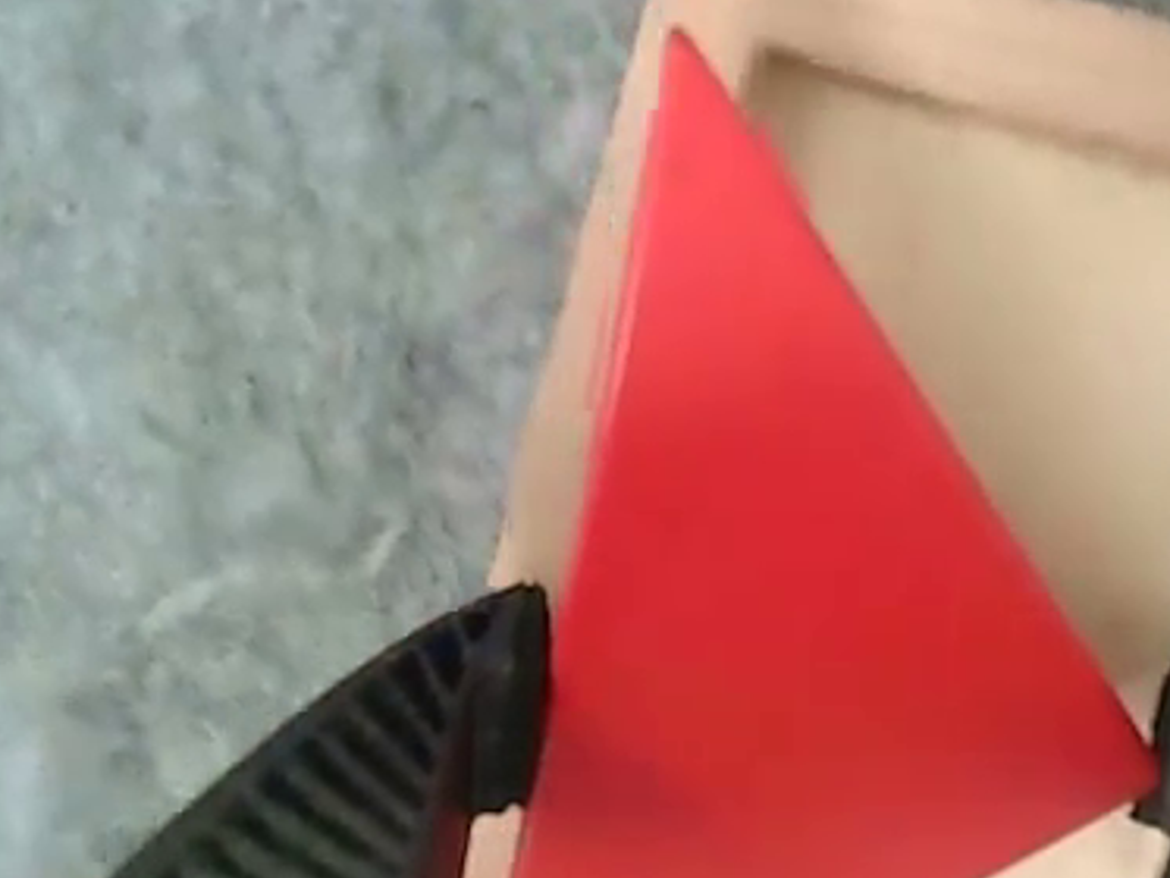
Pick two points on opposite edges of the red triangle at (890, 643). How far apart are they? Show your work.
Physical size: about 4.3 cm
Edges: (566, 584), (1109, 684)
Size in pixels = sqrt((1109 - 566)^2 + (684 - 584)^2) = 552 px
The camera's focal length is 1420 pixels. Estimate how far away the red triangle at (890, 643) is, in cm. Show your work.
Depth = focal length * physical size / size in pixels = 1420 * 4.3 / 552 = 11.1 cm
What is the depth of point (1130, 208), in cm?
11.7
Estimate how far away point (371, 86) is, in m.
0.130
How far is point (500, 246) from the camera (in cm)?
13.0
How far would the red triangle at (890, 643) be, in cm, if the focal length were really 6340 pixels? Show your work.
Depth = focal length * physical size / size in pixels = 6340 * 4.3 / 552 = 49.4 cm
